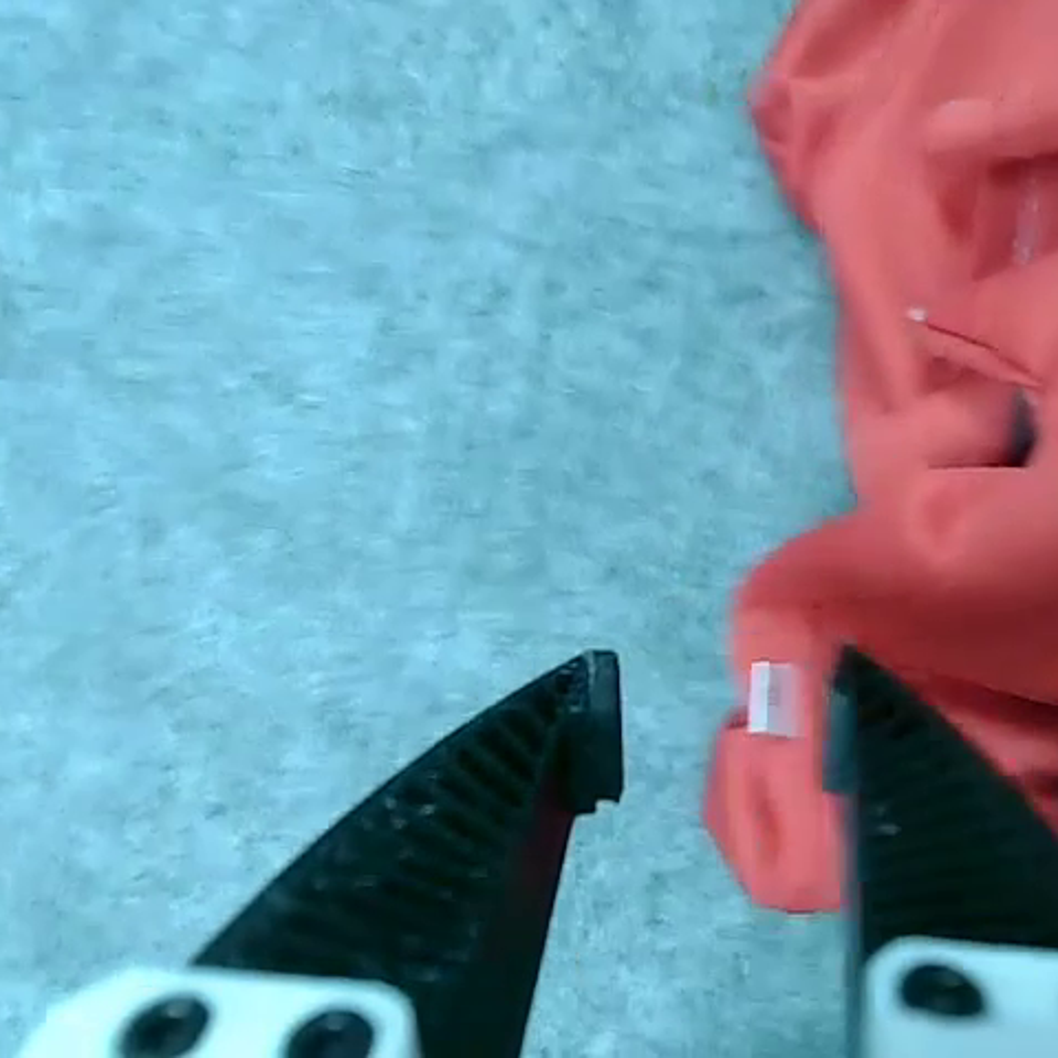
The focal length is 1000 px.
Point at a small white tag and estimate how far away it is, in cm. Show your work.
Pixel: (772, 682)
Opposite edges: (772, 664), (772, 735)
Apparent span = 735 − 664 = 71 px
Actual span ≈ 1.5 cm
Distance from the camera = focal length × actual span ÷ apparent span = 1000 × 1.5 ÷ 71 = 21.1 cm
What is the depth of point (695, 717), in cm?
23.4
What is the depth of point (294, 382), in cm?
23.8
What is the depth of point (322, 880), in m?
0.090
